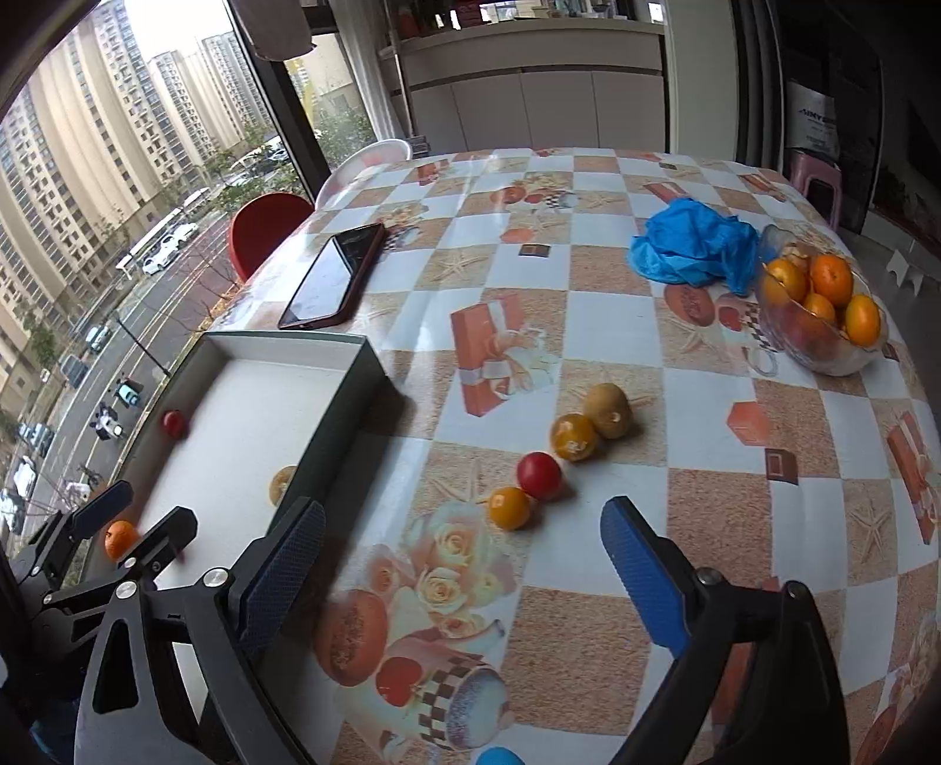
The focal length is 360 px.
**Question:** If a sensor reports each object's distance from the lens in meters, which reading would be higher, the phone or the greenish fruit located at (x=610, y=409)?
**Answer:** The phone.

**Question:** With pixel rows counted downward from the top edge, which has the larger row number, the red tomato located at (x=539, y=474) or the phone?
**Answer:** The red tomato.

**Question:** Seen through the front of a slide of this image, which side holds the blue crumpled bag located at (x=694, y=248), left or right?
**Answer:** Right.

**Question:** In a depth map coloured red for near and blue for far, would the phone be bluer than the greenish fruit located at (x=610, y=409)?
**Answer:** Yes.

**Question:** To shrink the gap between the yellow fruit located at (x=509, y=506) and the phone, which way in the picture should the yellow fruit located at (x=509, y=506) be slid, left or right?
**Answer:** Left.

**Question:** Which direction, left or right in the image, do you nudge the phone to move it nearer the yellow fruit located at (x=509, y=506)?
**Answer:** Right.

